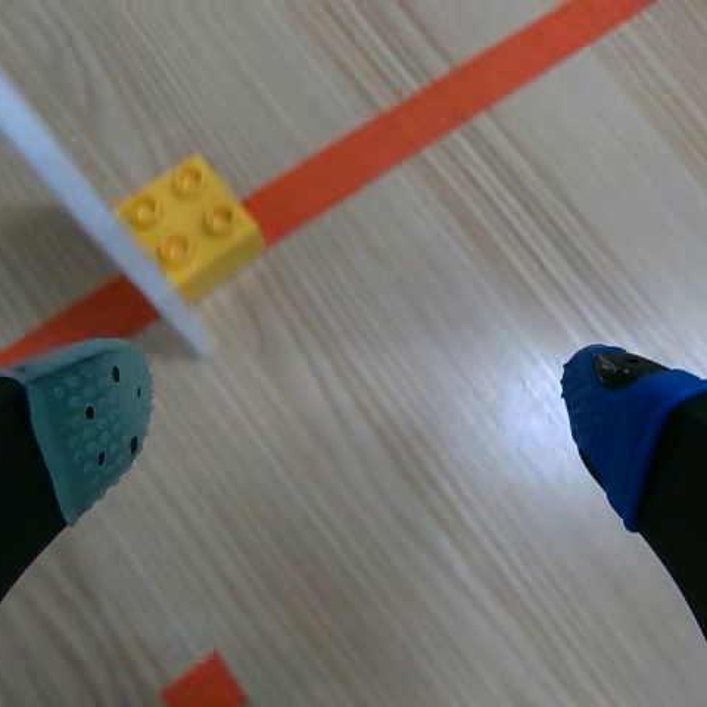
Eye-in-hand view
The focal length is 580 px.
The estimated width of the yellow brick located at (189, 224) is 1.2 in.
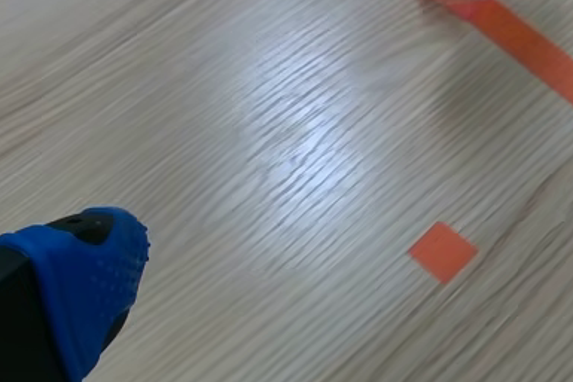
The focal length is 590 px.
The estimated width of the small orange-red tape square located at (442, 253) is 0.8 in.
